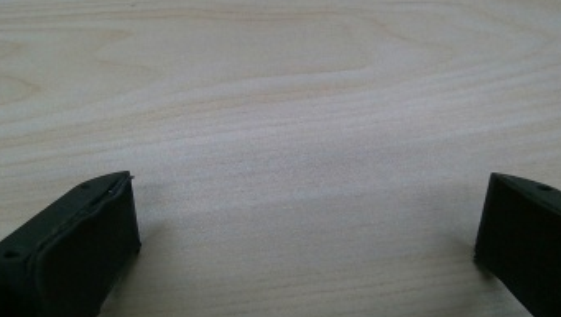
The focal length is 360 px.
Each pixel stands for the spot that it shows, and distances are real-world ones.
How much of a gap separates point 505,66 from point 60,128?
0.513 ft

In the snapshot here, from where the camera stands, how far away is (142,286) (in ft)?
0.31

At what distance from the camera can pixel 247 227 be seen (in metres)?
0.10

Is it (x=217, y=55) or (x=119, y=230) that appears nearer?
(x=119, y=230)

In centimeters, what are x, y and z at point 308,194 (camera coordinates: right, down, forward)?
(0.8, 1.1, 10.7)

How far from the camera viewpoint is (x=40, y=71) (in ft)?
0.42

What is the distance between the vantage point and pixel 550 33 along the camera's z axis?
0.450 feet

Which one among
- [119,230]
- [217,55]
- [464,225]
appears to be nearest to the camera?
[119,230]

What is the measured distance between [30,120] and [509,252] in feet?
0.47

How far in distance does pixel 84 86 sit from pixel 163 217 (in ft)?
0.20

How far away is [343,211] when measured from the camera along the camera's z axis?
105mm

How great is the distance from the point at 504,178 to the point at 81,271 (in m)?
0.09

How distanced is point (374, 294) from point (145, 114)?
3.57 inches

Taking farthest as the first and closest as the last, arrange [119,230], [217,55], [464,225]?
1. [217,55]
2. [464,225]
3. [119,230]

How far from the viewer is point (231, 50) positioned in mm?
133

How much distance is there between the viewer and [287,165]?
0.11 meters

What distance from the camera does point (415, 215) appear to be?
10.4 centimetres

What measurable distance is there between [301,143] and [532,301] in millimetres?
70

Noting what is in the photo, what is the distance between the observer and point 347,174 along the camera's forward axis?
0.11m

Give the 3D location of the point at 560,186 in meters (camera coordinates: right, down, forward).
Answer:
(0.085, 0.009, 0.109)

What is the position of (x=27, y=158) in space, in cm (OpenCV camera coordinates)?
(-8.1, 0.0, 11.2)

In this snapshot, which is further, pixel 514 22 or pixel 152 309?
pixel 514 22

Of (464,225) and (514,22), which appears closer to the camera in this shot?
(464,225)
